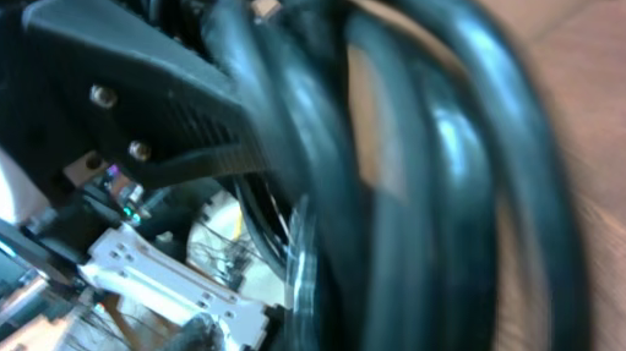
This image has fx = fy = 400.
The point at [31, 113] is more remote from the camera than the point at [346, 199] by 0.043 m.
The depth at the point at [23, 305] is 2.240 m.
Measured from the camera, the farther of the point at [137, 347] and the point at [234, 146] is the point at [137, 347].
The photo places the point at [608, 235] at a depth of 0.439 m.
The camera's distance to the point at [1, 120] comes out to 0.114 m.
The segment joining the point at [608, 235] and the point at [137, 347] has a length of 2.109 m.
